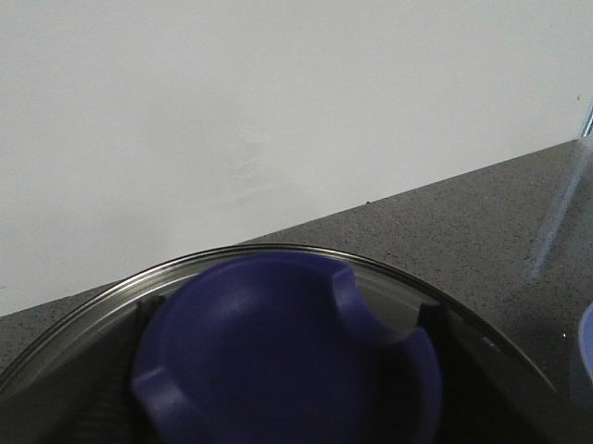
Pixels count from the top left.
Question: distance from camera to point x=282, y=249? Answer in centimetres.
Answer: Depth: 22 cm.

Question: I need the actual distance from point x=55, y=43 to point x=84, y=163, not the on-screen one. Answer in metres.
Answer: Around 0.08 m.

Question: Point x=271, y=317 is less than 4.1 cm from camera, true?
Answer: No

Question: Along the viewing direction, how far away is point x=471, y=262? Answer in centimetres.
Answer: That's 42 cm.

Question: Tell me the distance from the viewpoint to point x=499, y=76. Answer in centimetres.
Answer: It's about 48 cm away.

